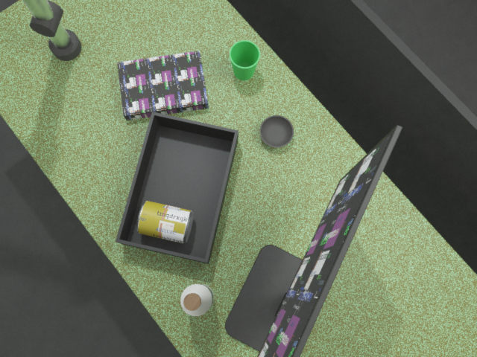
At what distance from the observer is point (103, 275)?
1.652 meters

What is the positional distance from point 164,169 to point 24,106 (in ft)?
1.241

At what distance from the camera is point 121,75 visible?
43.75 inches

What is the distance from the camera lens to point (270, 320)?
1014 millimetres

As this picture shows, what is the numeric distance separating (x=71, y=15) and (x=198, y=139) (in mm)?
467

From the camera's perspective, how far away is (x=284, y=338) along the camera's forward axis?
0.682 metres

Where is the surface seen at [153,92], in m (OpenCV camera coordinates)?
(-0.201, -0.204, 1.103)

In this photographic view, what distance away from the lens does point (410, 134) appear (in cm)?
118.4

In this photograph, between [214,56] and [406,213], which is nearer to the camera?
[406,213]

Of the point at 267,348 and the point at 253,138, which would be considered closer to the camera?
the point at 267,348

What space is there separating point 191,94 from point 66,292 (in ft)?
3.099

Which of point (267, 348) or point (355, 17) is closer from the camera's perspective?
point (267, 348)

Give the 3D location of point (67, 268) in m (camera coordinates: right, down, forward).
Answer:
(-0.609, 0.320, 1.656)

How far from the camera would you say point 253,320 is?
101.4 cm

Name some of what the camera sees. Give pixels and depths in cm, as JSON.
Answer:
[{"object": "cup", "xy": [244, 58], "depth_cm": 113.9}, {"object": "bowl", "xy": [276, 131], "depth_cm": 111.7}]

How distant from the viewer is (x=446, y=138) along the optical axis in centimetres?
106.4

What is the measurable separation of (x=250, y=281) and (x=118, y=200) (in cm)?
35.8

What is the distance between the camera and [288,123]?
43.47 inches
